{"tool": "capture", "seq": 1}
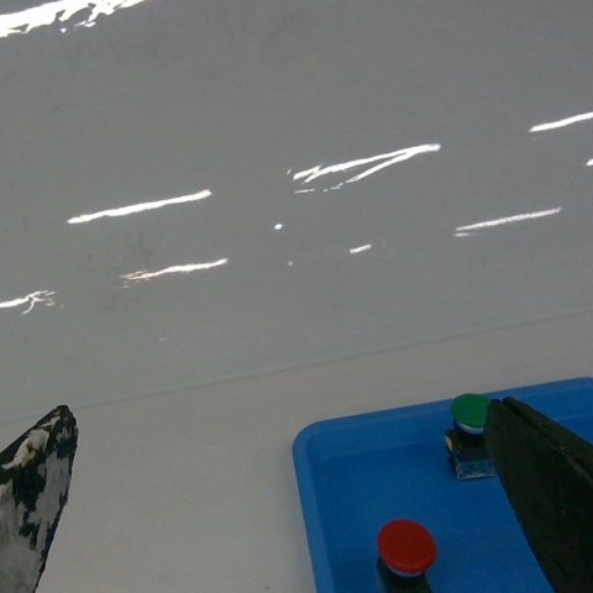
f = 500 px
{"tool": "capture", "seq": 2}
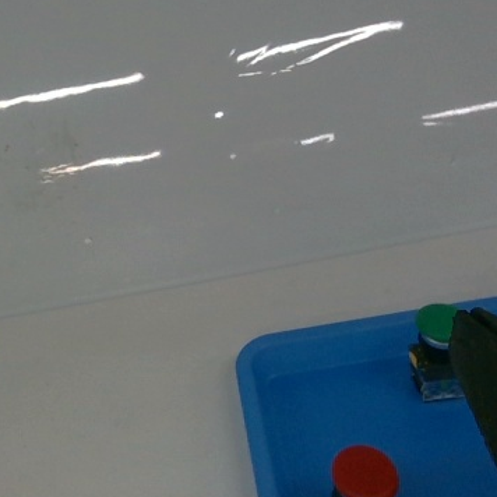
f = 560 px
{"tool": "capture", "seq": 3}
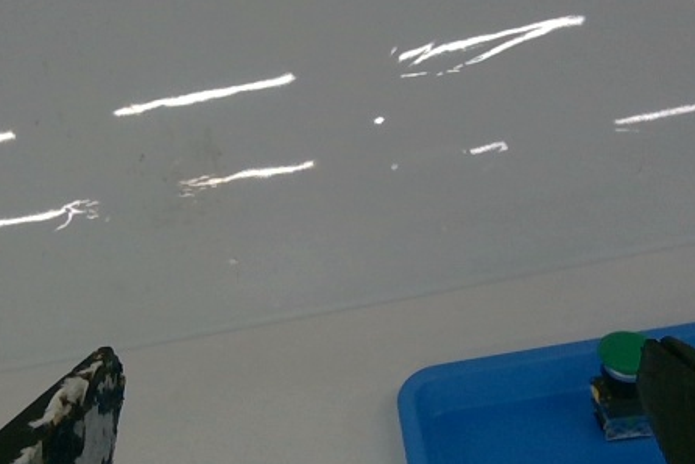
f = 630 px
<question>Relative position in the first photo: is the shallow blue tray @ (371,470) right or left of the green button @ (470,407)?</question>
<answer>left</answer>
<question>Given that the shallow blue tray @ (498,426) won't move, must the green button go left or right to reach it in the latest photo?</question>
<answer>left</answer>
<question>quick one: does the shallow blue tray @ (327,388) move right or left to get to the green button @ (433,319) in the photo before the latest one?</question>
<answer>right</answer>
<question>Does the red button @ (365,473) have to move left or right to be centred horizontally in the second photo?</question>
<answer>left</answer>
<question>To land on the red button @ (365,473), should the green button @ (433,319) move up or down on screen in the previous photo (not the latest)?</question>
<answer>down</answer>
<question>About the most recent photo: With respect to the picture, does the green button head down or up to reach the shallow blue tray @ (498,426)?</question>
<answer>down</answer>
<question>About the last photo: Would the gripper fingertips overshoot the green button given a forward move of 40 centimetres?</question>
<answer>yes</answer>
